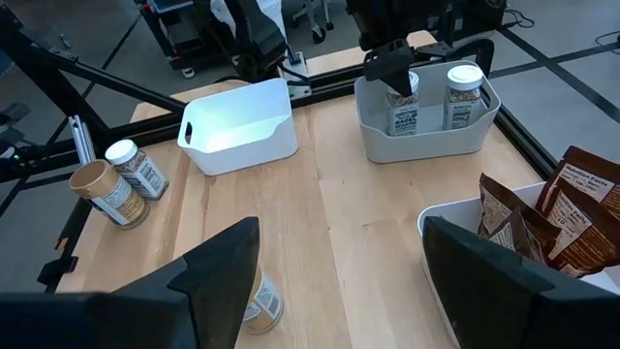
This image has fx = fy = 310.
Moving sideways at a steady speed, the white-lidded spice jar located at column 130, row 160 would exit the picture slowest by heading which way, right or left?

right

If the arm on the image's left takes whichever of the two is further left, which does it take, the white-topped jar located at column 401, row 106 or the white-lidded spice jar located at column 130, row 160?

the white-lidded spice jar

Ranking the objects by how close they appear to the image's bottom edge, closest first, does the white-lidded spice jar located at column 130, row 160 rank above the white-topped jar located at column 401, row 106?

yes

